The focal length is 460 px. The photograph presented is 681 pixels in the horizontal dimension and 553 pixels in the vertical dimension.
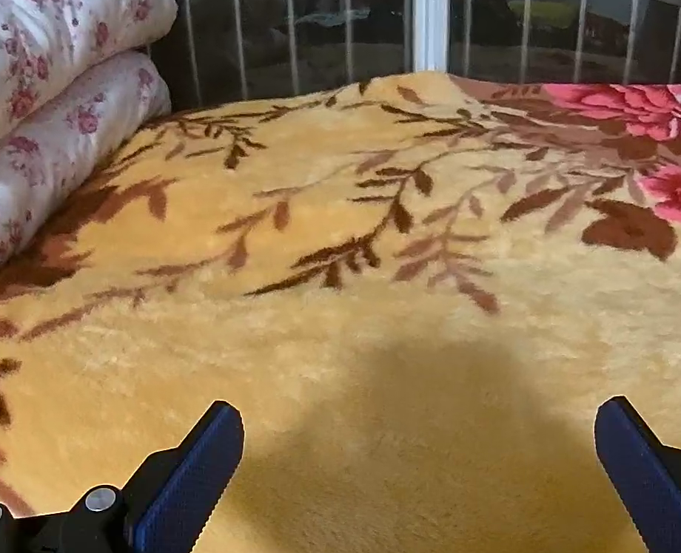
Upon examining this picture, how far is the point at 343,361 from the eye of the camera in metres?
0.23

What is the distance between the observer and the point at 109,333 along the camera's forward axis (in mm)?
258

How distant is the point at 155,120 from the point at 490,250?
0.56 m

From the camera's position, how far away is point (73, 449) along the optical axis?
18.9cm

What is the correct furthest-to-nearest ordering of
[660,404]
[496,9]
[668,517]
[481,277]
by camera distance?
[496,9] > [481,277] > [660,404] > [668,517]

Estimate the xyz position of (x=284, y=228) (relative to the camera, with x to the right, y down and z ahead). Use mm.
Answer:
(-46, -38, 368)

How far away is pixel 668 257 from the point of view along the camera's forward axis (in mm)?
310

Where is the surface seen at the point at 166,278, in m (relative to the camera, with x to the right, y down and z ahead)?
(-0.131, 0.001, 0.324)

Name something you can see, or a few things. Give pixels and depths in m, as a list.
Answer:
- yellow flowered blanket (418, 276): 0.311 m

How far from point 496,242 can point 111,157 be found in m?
0.49

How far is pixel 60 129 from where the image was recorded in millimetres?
439

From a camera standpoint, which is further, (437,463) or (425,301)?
(425,301)

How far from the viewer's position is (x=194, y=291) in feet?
1.00

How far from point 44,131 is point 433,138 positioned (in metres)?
0.46

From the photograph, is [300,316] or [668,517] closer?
[668,517]

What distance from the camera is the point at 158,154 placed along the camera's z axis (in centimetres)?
51.4

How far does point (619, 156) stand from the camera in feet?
1.52

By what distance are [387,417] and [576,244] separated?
23.7 cm
